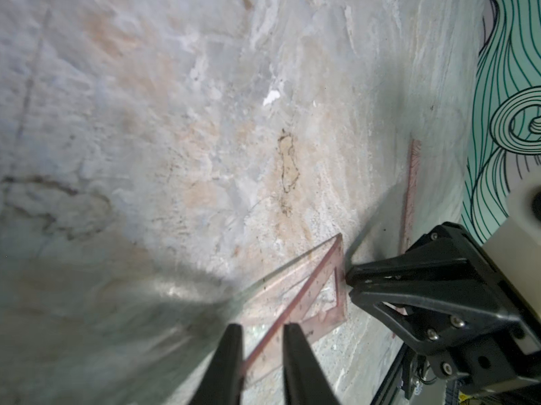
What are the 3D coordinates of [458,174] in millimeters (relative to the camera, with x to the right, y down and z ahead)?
(344, -48, 430)

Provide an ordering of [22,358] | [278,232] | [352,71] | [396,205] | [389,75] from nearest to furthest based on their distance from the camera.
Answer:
1. [22,358]
2. [278,232]
3. [352,71]
4. [389,75]
5. [396,205]

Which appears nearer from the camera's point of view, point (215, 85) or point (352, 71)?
point (215, 85)

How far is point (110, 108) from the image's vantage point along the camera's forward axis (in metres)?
0.06

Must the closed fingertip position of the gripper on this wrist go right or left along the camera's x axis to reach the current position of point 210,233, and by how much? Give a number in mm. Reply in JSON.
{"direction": "left", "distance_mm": 21}

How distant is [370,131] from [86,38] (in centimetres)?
16.7

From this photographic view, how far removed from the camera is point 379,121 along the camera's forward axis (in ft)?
0.59

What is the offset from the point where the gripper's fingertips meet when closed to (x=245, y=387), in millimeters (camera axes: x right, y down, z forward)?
(-9, 34, 16)

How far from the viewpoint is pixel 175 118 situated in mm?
76

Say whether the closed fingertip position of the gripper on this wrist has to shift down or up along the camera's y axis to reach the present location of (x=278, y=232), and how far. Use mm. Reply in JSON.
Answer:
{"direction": "up", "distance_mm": 38}

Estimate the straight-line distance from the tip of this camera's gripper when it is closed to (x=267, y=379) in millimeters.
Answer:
46

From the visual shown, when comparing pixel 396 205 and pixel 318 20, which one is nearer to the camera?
pixel 318 20

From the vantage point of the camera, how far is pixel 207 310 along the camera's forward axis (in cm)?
9.2

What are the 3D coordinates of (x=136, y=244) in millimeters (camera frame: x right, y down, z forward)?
(-43, 13, 71)

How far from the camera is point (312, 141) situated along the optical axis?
0.13 metres

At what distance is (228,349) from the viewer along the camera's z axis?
3.02 inches

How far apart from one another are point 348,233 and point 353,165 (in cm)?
4.6

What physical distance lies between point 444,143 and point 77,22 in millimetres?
401

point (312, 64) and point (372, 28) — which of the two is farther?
point (372, 28)

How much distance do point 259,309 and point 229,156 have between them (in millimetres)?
71

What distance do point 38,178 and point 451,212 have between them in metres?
0.53

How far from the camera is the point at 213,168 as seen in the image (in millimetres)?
88

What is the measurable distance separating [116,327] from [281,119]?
100mm

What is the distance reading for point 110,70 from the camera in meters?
0.06

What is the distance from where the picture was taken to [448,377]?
0.16 meters

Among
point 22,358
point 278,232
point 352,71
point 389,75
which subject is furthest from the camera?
point 389,75

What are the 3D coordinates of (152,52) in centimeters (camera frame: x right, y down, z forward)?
(-3.6, -4.3, 6.9)
